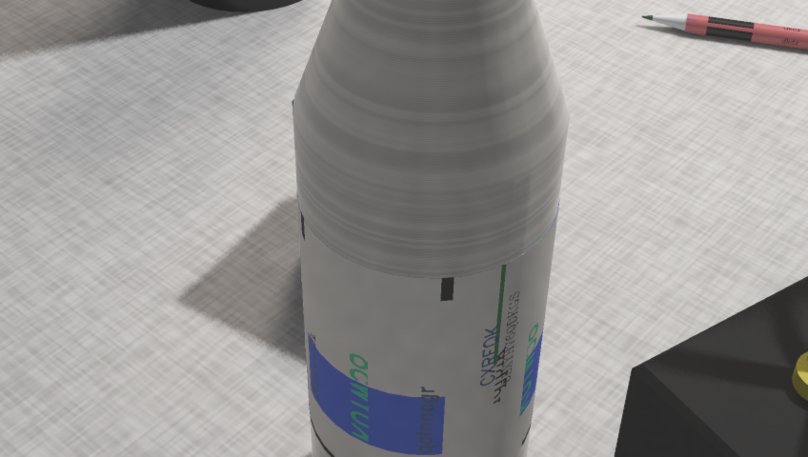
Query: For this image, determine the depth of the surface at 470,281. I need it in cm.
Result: about 26.4 centimetres
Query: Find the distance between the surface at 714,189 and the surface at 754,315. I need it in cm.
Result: about 13.6 centimetres
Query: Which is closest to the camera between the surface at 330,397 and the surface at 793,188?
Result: the surface at 330,397
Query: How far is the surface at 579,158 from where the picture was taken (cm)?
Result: about 47.9 centimetres
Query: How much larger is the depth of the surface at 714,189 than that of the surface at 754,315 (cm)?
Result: about 12.9 centimetres
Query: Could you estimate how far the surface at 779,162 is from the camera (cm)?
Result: about 47.9 centimetres
